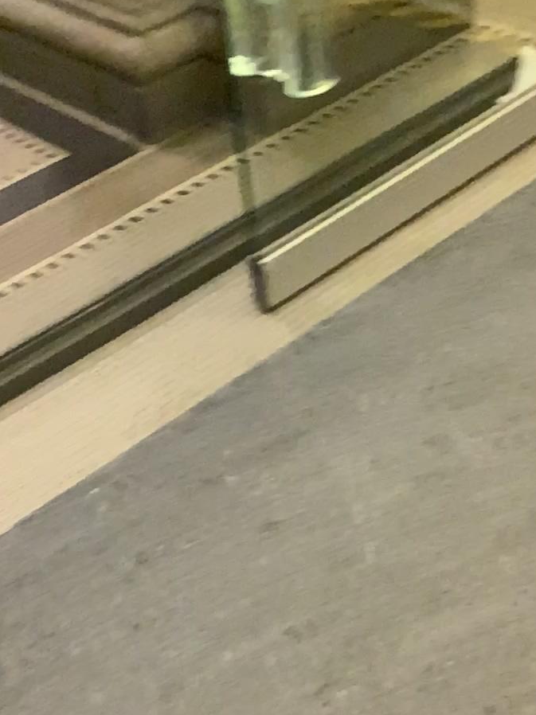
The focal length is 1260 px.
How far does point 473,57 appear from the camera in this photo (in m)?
3.12

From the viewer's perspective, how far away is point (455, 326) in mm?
2271

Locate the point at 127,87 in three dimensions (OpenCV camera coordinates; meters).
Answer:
(-0.31, -0.60, 2.89)

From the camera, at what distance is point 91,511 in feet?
6.51

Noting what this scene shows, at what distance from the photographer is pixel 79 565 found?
74.4 inches

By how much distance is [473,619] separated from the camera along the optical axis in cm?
172

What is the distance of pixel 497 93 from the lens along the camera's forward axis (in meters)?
2.92

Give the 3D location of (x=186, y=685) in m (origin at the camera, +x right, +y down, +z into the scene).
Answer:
(-0.11, 0.44, 1.68)

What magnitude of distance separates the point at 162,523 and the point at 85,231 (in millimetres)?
954

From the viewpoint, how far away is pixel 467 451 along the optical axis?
200 cm

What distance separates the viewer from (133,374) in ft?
7.42

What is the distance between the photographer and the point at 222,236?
2.60 m

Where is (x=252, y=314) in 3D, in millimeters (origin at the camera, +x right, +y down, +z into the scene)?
(-28, -78, 2359)
